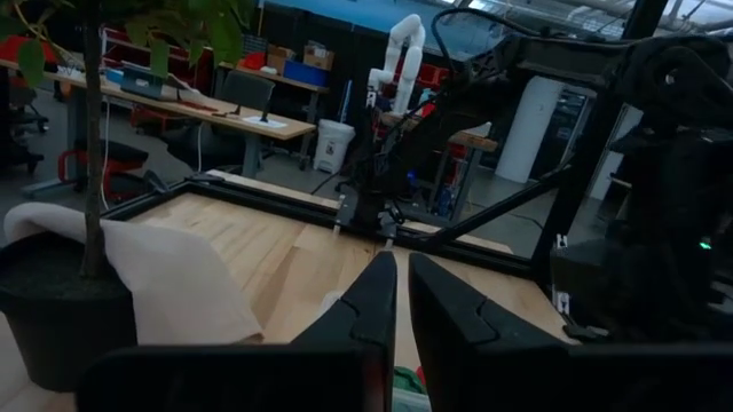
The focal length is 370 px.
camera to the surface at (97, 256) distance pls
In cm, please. 31.2cm
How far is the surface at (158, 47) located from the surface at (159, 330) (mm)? 213mm
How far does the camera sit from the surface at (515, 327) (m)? 0.064m
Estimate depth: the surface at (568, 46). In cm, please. 38.4cm
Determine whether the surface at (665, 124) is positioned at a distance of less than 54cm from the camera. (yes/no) Yes
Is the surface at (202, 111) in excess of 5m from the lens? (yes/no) No
